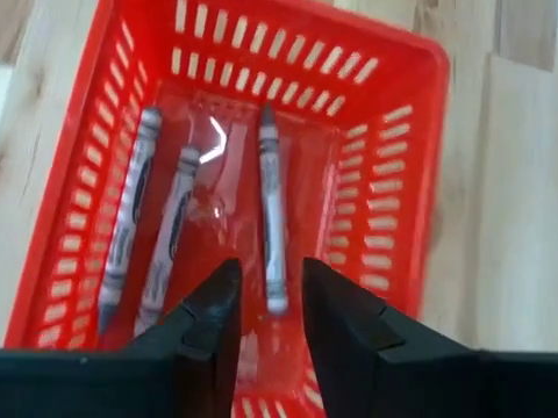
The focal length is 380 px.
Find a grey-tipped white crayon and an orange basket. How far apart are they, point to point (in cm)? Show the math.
Grey-tipped white crayon: at (138, 168), depth ≈ 15.1 cm
Orange basket: at (348, 74), depth ≈ 14.4 cm
Gap across the image ≈ 8.9 cm
Depth gap = 15.1 − 14.4 = 0.7 cm
Distance = √(gap across the image² + depth gap²) = √(8.9² + 0.7²) = 8.9 cm
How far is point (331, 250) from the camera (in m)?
0.165
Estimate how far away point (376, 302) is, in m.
0.075
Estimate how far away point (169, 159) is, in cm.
16.2
